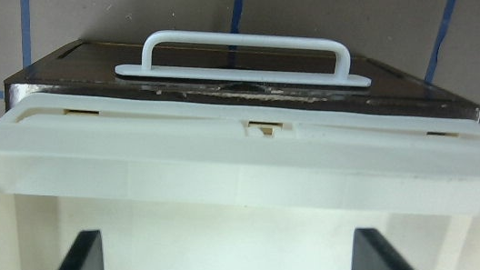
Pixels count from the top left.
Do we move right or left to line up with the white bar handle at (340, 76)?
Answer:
For the white bar handle at (340, 76), it's right.
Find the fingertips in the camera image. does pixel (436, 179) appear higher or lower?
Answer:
Pixel (436, 179) is higher in the camera image.
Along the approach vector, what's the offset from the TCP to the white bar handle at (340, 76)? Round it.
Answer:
20cm from the fingertips.
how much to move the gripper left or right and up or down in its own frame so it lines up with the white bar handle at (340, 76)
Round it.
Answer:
It's 10cm right and 4cm up in the gripper's frame.
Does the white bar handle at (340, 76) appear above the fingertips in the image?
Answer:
Yes.
